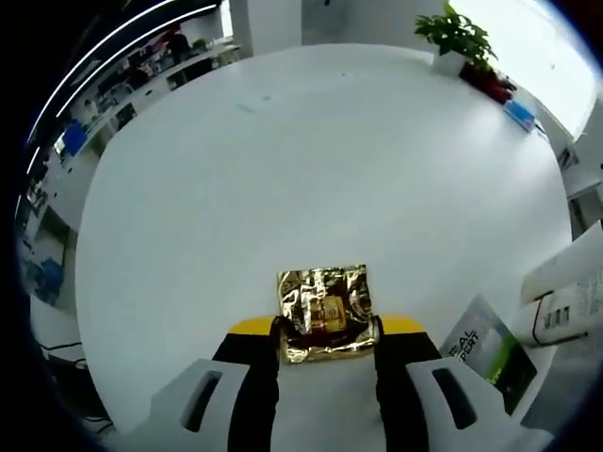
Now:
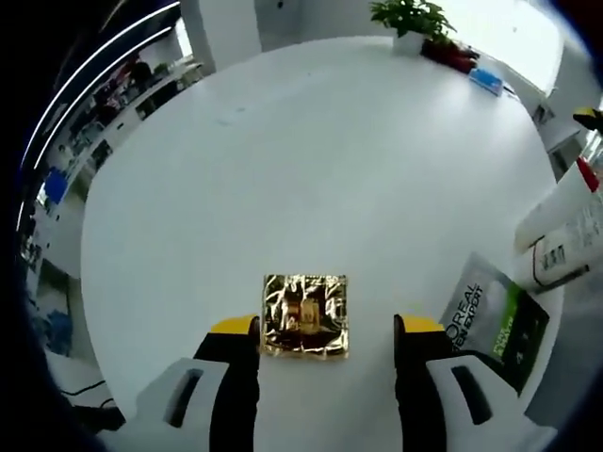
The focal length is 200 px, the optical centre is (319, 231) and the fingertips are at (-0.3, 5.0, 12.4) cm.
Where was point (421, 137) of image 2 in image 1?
[449, 161]
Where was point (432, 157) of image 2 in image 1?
[457, 185]
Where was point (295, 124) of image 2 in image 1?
[322, 124]
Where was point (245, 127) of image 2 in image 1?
[270, 117]
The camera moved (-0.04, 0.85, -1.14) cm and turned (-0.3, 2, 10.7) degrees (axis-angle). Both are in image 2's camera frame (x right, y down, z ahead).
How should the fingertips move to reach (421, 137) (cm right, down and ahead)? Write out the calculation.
Match in image 1: (449, 161)
Lens distortion: too large to triangulate
Depth by eye: about 21.7 cm
Right of the camera: about 13.4 cm
Down from the camera: about -12.5 cm
From the fingertips = (right, down, depth) - fingertips = (13.4, -12.5, 21.7) - (-0.3, 5.0, 12.4) = (13.7, -17.5, 9.3) cm
Between the fingers? no
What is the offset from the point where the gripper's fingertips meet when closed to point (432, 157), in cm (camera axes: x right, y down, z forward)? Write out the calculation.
Match in image 1: (457, 185)
Lens distortion: too large to triangulate
Depth by eye: about 19.7 cm
Right of the camera: about 13.4 cm
Down from the camera: about -8.7 cm
From the fingertips = (right, down, depth) - fingertips = (13.4, -8.7, 19.7) - (-0.3, 5.0, 12.4) = (13.7, -13.7, 7.3) cm
Between the fingers? no
